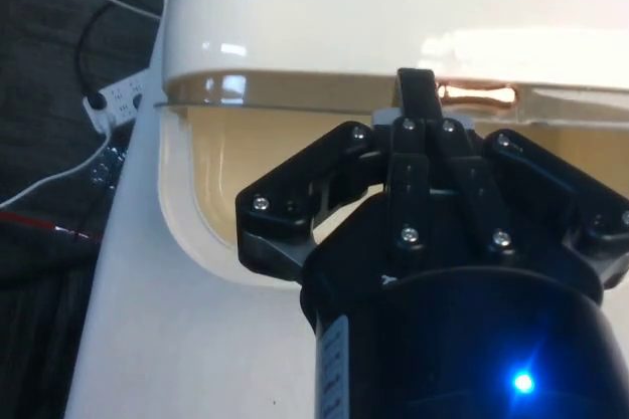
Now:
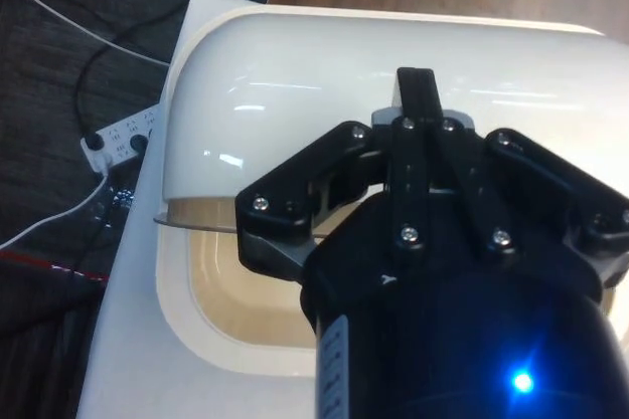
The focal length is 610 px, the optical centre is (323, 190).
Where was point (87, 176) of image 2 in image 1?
[89, 136]
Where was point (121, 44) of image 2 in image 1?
[123, 0]
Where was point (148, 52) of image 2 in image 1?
[150, 8]
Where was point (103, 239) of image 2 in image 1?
[106, 201]
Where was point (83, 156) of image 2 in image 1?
[85, 116]
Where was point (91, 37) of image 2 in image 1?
out of view
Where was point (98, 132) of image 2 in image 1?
[100, 91]
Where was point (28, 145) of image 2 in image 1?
[30, 105]
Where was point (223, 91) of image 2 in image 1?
out of view
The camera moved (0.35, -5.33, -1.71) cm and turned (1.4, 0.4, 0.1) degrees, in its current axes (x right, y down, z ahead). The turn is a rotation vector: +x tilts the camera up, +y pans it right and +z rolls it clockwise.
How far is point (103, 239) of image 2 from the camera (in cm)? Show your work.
Same point in image 1: (106, 201)
Lens distortion: small
With the camera's turn undone = (106, 201) rotated by (-1.4, -0.4, -0.1) degrees = (101, 216)
Shift in y = 216 − 239 = -23 px
Pixels from centre = 216 − 190 = 26 px
Depth = (focal length × move down − pixels from centre × move ahead) / shift = (610 × (-5.33) − 26 × (-1.71)) / (-23) = (-3251.3 − (-44.46)) / (-23) = -3206.84 / (-23) = 139.4 cm
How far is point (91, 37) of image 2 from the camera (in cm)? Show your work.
Same point in image 1: out of view, so can't triangulate
Estimated depth ≈ 139.6 cm
